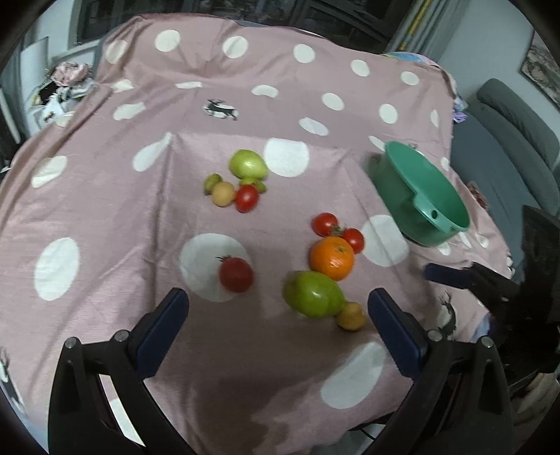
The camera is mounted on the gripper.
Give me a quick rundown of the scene A table is covered with a pinkish-grey cloth with white spots, and small round fruit- or vegetable-like items are scattered across it in red, green, orange and yellowish-brown. A green tub lies tipped on its side near the right edge. Black gripper fingers reach in from the bottom, with grey upholstered seating behind on the right.
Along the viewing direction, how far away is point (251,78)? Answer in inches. 18.7 inches from the camera.
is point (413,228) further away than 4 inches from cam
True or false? true
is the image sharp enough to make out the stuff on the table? Yes, the items on the table are reasonably sharp and evenly lit.
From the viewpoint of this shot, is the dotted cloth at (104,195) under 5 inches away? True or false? false
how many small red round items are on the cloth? Four of them.
